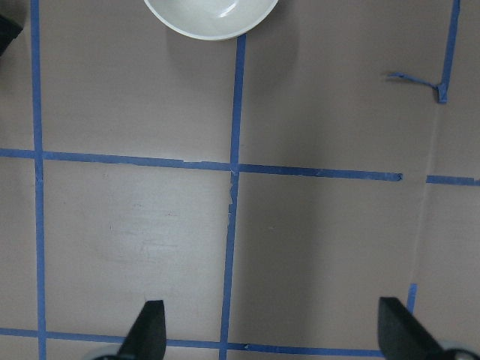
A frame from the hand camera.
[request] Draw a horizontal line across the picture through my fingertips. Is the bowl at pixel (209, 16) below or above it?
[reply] Above
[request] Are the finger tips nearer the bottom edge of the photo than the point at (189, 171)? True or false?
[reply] True
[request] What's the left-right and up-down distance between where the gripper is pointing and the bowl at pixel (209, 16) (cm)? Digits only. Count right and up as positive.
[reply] (-5.1, 21.6)
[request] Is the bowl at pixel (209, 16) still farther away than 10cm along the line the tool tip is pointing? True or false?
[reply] True
